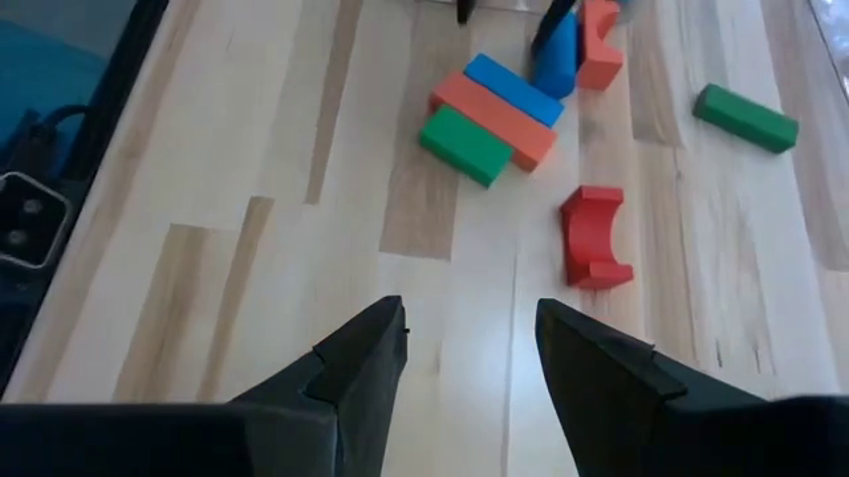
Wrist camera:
To reach the red arch located at (597, 272), the hand has to go right.
For pointing at the green bar located at (723, 107), the required shift in the wrist image is up.
The approach depth from the fingertips to the orange bar located at (467, 97) is about twenty-two centimetres.
Measured along the approach axis, the fingertips are short of the red arch located at (597, 272) by thirteen centimetres.
The green bar located at (723, 107) is at a depth of thirty-three centimetres.
